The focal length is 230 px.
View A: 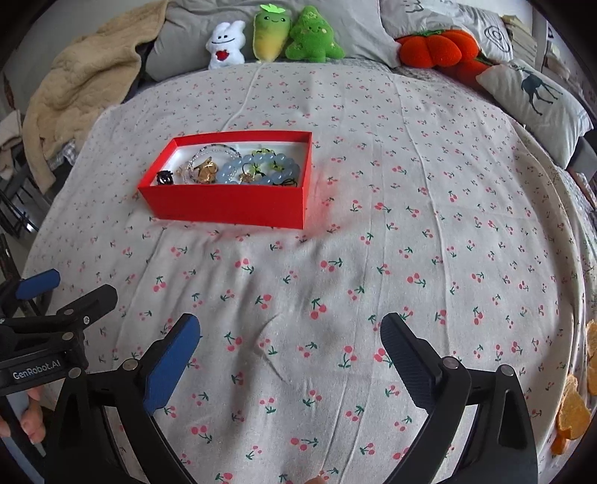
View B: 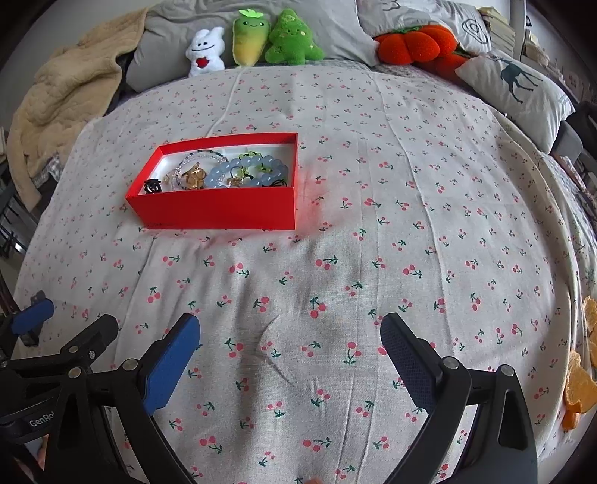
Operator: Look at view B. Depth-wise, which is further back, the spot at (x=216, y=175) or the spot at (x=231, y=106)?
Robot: the spot at (x=231, y=106)
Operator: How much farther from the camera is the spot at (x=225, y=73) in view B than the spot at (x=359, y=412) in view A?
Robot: 28.5 cm
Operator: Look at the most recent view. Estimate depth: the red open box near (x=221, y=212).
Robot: 20.7 cm
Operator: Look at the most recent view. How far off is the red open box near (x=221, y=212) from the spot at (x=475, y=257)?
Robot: 26.7 cm
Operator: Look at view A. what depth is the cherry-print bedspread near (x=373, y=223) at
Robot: 21.5 cm
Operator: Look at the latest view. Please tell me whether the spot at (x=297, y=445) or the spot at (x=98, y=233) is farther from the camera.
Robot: the spot at (x=98, y=233)
